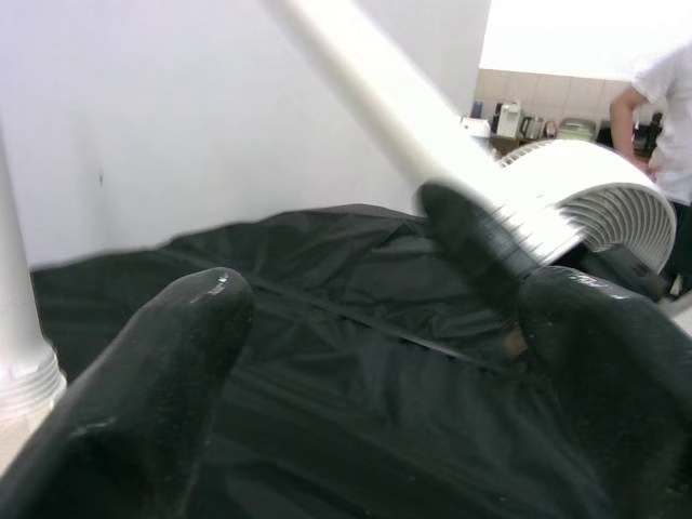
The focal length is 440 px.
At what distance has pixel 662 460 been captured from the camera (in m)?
0.06

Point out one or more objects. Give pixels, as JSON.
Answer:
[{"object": "person", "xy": [665, 97]}]

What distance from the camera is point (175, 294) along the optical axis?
80mm

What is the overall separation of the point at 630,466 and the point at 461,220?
5.09 inches

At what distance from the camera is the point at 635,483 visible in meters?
0.07

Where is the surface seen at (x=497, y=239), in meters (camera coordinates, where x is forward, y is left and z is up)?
(0.175, -0.059, 0.008)

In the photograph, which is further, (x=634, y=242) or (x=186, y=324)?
(x=634, y=242)

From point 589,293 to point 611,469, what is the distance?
3.0 cm

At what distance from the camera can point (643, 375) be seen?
6.5cm

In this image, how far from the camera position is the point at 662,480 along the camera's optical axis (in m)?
0.06

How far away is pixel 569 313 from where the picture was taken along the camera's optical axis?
0.269 ft

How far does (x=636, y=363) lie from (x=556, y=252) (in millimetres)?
113

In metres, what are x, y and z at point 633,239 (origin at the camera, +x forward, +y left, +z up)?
(0.202, -0.132, 0.009)

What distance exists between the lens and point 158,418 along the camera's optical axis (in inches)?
2.37

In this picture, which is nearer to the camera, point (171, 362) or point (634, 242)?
point (171, 362)

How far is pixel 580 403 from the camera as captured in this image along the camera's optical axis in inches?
3.05
